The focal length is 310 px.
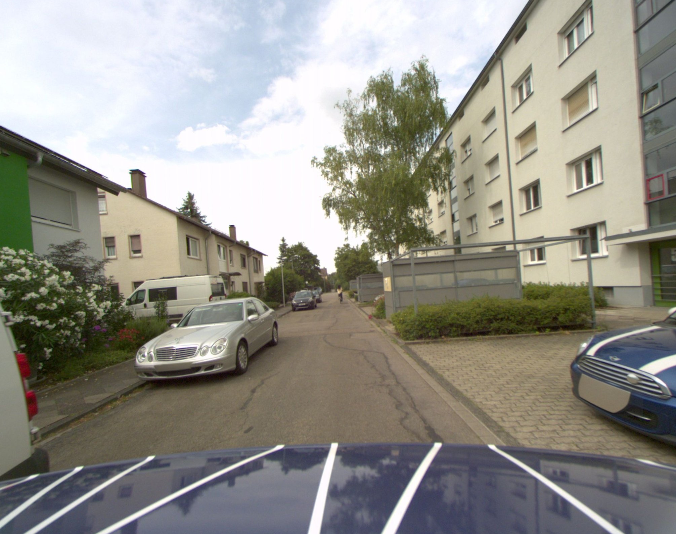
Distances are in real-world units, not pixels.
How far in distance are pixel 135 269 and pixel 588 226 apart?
22.7m

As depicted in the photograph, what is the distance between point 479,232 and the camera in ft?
70.9

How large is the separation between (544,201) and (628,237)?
5312 mm

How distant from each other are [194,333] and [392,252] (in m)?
17.7

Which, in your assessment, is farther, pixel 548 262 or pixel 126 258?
pixel 126 258

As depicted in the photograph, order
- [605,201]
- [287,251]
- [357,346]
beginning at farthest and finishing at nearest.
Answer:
[287,251]
[605,201]
[357,346]

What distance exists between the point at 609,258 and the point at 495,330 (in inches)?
303

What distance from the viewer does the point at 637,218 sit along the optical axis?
10415mm

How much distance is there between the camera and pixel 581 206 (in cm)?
1275

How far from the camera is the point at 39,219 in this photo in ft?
31.6

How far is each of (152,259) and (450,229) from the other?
22637 mm

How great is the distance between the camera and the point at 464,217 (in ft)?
78.4

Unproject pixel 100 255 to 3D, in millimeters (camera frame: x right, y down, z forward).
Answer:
(-9062, -387, 11662)

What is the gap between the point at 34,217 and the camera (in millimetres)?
9515

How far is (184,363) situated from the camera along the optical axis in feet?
16.2

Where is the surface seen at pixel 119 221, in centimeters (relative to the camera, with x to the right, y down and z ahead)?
(-1281, -258, 1809)

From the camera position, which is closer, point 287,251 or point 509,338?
point 509,338

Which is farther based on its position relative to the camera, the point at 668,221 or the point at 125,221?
the point at 125,221

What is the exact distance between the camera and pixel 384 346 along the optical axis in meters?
7.91

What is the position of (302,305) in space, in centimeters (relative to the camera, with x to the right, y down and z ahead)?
(-266, 293, 2240)

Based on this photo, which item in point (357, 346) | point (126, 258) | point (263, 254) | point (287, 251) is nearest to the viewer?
point (357, 346)

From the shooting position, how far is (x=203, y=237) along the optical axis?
21636 mm

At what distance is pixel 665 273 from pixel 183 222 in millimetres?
22397
